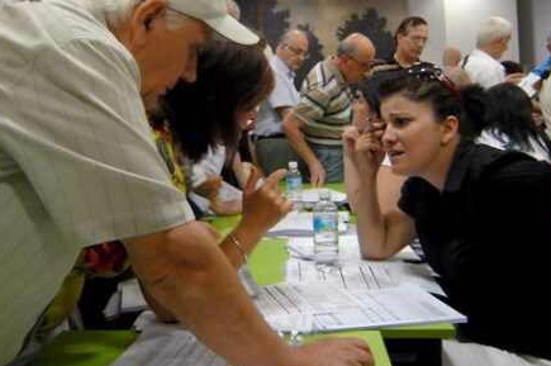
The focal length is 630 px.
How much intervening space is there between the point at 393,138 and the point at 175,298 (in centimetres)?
102

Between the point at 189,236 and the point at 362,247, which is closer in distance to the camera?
the point at 189,236

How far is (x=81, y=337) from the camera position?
126cm

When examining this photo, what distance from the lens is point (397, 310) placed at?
1.28m

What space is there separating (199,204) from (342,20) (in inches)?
250

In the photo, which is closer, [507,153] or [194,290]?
[194,290]

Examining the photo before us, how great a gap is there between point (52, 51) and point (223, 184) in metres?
1.94

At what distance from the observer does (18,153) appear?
0.75 m

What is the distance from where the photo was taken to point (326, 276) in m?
1.61

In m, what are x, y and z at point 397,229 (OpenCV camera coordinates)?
(0.36, 0.14, 1.85)

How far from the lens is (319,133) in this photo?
3679mm

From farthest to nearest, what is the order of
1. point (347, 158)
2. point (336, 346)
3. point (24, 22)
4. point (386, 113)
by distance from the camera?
point (347, 158)
point (386, 113)
point (336, 346)
point (24, 22)

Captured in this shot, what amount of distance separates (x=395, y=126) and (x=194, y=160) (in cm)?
65

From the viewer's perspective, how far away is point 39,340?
1.27 metres

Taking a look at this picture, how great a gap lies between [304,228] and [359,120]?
1.83ft

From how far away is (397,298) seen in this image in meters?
1.37

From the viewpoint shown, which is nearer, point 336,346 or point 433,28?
point 336,346

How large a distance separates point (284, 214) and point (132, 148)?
77cm

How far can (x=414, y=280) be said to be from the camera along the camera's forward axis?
5.23 feet

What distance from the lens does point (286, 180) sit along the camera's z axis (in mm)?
3216

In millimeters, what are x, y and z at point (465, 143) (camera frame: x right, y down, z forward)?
(520, -107, 1683)

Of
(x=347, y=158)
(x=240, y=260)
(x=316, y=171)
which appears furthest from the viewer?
(x=316, y=171)

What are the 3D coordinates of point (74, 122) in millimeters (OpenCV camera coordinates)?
(-237, -72, 757)
